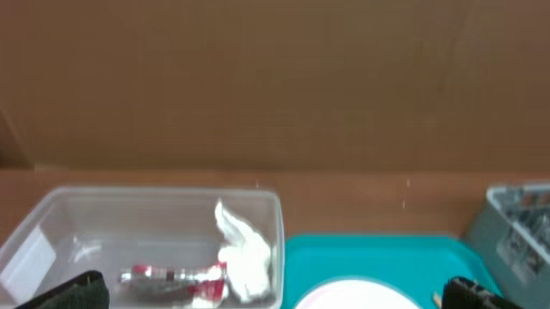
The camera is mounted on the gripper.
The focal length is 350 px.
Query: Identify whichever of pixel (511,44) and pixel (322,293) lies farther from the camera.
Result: Pixel (511,44)
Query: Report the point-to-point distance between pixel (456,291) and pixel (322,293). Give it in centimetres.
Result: 38.0 cm
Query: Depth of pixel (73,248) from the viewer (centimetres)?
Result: 50.8 cm
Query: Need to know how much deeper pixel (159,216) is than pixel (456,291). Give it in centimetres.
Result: 41.8 cm
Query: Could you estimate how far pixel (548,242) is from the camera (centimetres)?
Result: 54.2 cm
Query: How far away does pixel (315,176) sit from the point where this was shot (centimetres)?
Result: 69.6 cm
